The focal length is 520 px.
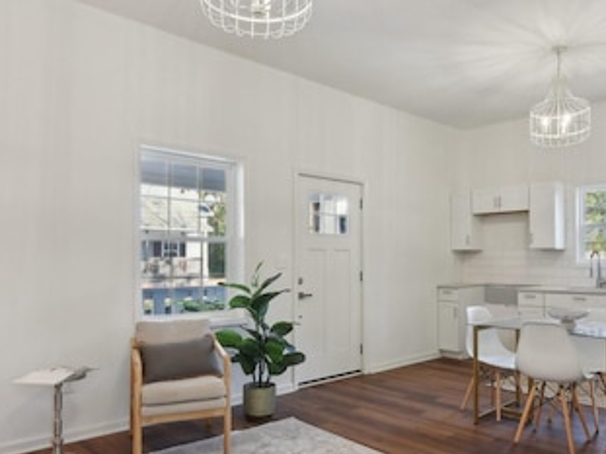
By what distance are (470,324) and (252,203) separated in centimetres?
219

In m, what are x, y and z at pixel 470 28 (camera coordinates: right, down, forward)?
(1.32, -1.53, 4.05)

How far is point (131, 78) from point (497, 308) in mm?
3571

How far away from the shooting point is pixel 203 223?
4676 millimetres

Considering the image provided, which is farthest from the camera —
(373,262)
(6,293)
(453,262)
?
(453,262)

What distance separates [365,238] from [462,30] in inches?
94.9

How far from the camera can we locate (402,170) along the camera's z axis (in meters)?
6.28

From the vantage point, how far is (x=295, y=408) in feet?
14.5

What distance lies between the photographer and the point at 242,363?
4196 mm

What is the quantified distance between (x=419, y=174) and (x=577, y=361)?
372 cm

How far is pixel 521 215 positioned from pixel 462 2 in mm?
3426

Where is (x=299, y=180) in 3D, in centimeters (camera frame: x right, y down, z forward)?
(-1, -44, 518)

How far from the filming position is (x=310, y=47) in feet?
15.0

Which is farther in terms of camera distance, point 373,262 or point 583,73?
point 373,262

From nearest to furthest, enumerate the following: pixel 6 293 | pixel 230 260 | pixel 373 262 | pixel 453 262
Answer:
pixel 6 293 < pixel 230 260 < pixel 373 262 < pixel 453 262

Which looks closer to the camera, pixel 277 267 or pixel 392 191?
pixel 277 267

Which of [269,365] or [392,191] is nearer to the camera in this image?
[269,365]

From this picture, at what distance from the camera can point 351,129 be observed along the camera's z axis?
18.8ft

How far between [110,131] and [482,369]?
12.9 ft

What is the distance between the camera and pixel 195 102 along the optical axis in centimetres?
453

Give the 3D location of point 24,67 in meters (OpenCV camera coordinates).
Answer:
(-1.84, -1.05, 3.75)

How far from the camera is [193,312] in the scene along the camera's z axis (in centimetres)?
452

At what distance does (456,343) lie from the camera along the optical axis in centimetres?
626
